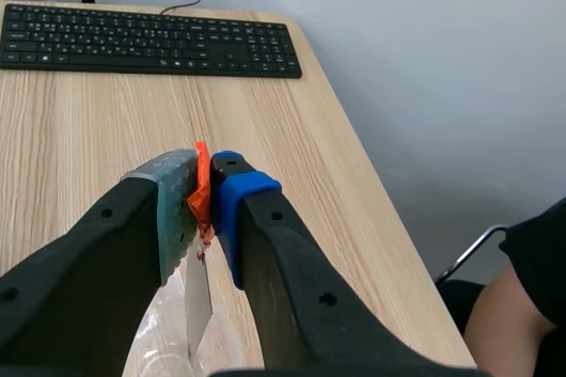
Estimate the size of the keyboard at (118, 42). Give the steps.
True size ≈ 40.8 cm
Edge pixels: (1, 36), (294, 51)
Apparent size = √((294 - 1)² + (51 - 36)²) = 293 px
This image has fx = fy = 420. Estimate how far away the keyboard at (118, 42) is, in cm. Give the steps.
Distance = focal length × true size / apparent size = 420 × 40.8 / 293 = 58.5 cm
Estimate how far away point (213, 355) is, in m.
0.377
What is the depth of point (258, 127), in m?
0.560
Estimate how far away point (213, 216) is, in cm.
12.2
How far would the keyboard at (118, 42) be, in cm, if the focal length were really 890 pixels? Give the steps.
Distance = focal length × true size / apparent size = 890 × 40.8 / 293 = 123.9 cm
